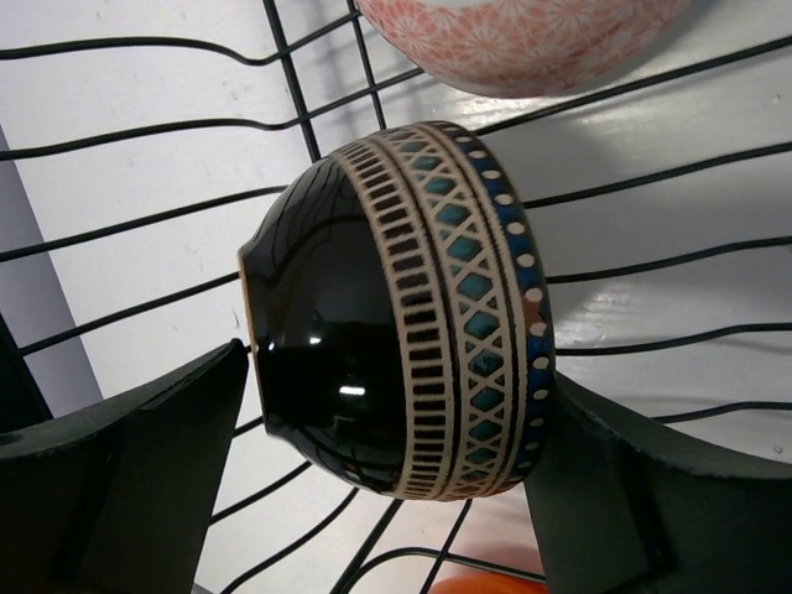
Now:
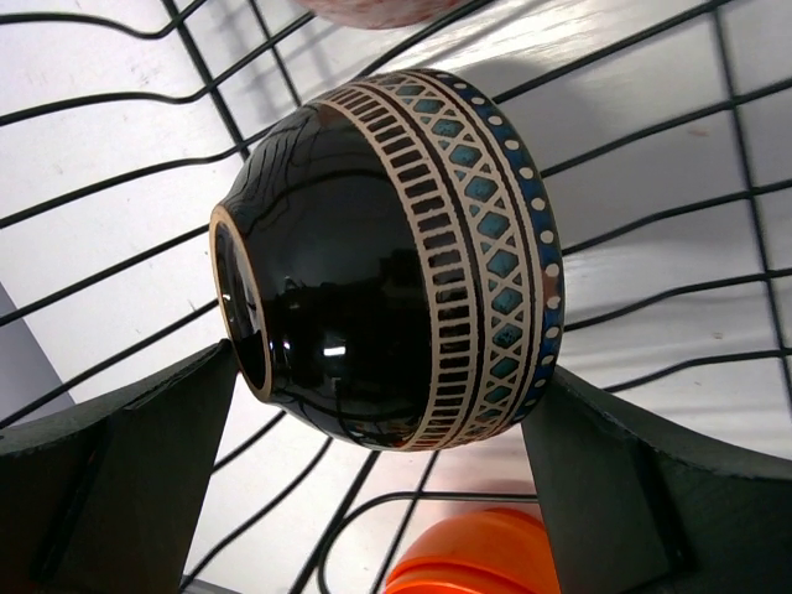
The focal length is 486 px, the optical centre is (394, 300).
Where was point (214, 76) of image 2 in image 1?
[304, 105]
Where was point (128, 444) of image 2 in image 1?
on the gripper
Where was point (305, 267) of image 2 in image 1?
moved
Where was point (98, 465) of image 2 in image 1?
on the gripper
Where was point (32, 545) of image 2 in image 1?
on the gripper
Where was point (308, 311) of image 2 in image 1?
moved
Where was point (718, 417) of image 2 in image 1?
hidden
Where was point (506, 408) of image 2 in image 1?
on the gripper
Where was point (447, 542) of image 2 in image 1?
out of view
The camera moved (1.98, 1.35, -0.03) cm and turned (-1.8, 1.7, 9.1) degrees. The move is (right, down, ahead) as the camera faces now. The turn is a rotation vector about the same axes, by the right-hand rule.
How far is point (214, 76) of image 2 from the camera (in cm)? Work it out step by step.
Match in image 1: (304, 105)
Lens distortion: small
Without the rotation = (304, 105) rotated by (1.8, -1.7, -9.1) degrees = (256, 104)
Shift in x = 256 − 214 = 42 px
Pixels from centre = 256 − 394 = -138 px
Depth = (focal length × move right − pixels from centre × move ahead) ÷ shift = (486 × 1.98 − (-138) × (-0.03)) ÷ 42 = (962.28 − 4.14) ÷ 42 = 958.14 ÷ 42 = 22.8 cm
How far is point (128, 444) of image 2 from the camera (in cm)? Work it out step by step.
Match in image 1: it moves with the camera, so can't triangulate
Depth by eye ≈ 9.0 cm
